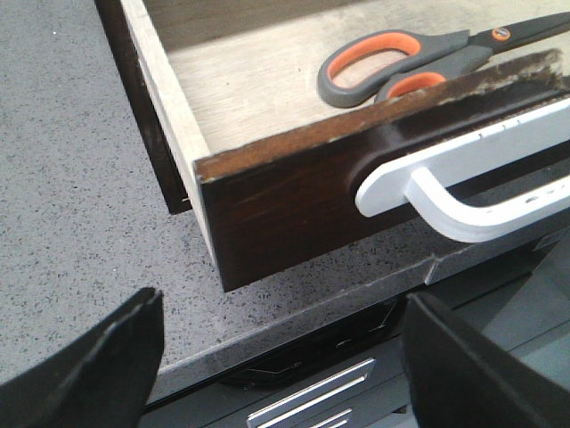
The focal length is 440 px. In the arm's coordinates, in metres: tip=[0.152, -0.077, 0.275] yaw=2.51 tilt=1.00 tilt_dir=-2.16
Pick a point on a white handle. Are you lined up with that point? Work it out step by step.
White handle: at (475, 222)
Going straight down, the gripper lands: below the picture
Gap right in the picture ≈ 0.063 m
Gap up in the picture ≈ 0.040 m
Picture right, in the arm's axes = (cos(yaw), sin(yaw)) = (cos(2.51), sin(2.51)) = (-0.807, 0.590)
Picture up, in the arm's axes = (-sin(yaw), cos(yaw)) = (-0.590, -0.807)
Move = gap right · picture right + gap up · picture up = 0.063 · (-0.807, 0.590) + 0.040 · (-0.590, -0.807) = (-0.074, 0.005) m
Target = tip + move = (0.152, -0.077) + (-0.074, 0.005) = (0.078, -0.072) m
Length of the move = √((-0.074)² + 0.005²) = 0.074 m
Lined up (within 0.02 m)? 0.074 ≥ 0.02, so no
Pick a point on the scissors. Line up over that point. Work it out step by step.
Scissors: at (391, 62)
Going straight down, the gripper lands: below the picture
Gap right in the picture ≈ 0.063 m
Gap up in the picture ≈ 0.191 m
Picture right, in the arm's axes = (cos(yaw), sin(yaw)) = (cos(2.51), sin(2.51)) = (-0.807, 0.590)
Picture up, in the arm's axes = (-sin(yaw), cos(yaw)) = (-0.590, -0.807)
Move = gap right · picture right + gap up · picture up = 0.063 · (-0.807, 0.590) + 0.191 · (-0.590, -0.807) = (-0.164, -0.117) m
Target = tip + move = (0.152, -0.077) + (-0.164, -0.117) = (-0.012, -0.194) m
Length of the move = √((-0.164)² + (-0.117)²) = 0.201 m
Lined up already (within 0.02 m)? 0.201 ≥ 0.02, so no
